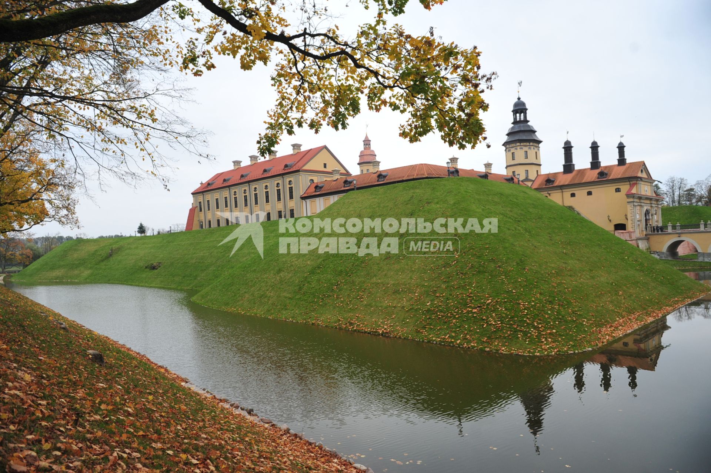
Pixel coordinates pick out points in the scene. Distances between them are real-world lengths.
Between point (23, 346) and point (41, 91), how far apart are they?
5.50 meters

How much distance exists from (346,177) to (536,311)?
142 feet

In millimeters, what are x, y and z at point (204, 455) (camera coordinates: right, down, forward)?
(-2570, 3725, 7152)

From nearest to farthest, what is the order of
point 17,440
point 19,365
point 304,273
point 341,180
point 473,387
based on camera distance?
point 17,440 → point 19,365 → point 473,387 → point 304,273 → point 341,180

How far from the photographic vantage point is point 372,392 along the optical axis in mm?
13477

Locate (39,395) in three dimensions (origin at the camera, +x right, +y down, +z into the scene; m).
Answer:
(-4.99, 2.50, 6.64)

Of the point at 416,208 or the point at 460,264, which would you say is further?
the point at 416,208

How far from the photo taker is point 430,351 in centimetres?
1770

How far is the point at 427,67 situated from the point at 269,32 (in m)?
2.82

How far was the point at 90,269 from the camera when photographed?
6412 cm

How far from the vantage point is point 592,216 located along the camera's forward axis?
67938mm

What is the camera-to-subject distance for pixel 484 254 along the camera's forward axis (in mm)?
24422

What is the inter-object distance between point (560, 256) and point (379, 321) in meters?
12.5

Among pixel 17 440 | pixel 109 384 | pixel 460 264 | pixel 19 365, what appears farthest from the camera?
pixel 460 264

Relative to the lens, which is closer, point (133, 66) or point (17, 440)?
point (17, 440)

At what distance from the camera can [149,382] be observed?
11.1 meters

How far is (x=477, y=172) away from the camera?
217 ft

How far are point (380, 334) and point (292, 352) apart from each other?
466 cm

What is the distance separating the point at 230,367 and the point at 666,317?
23.4 m

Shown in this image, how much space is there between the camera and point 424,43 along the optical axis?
23.6 feet

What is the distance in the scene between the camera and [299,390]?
45.5ft

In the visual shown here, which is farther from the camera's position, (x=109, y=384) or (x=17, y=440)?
(x=109, y=384)

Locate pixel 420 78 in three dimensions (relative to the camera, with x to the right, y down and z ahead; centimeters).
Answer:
(109, -265, 707)
